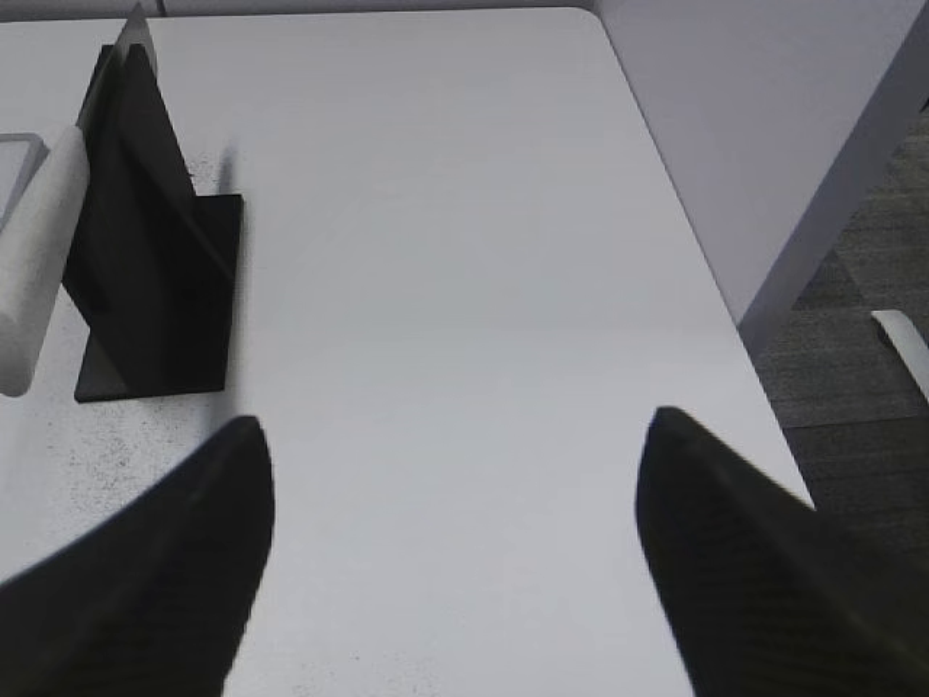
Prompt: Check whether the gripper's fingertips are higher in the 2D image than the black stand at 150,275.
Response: nope

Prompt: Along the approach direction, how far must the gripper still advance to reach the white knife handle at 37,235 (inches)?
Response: 6.4 inches

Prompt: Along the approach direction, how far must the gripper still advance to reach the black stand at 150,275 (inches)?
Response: 10.2 inches

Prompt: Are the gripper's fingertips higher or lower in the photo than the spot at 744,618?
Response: higher

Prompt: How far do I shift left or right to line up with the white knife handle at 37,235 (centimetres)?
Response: 15.6 centimetres left

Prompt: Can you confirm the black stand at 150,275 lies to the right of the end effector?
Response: nope

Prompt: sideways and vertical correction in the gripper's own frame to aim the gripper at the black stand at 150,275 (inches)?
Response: 6.3 inches left, 2.4 inches down

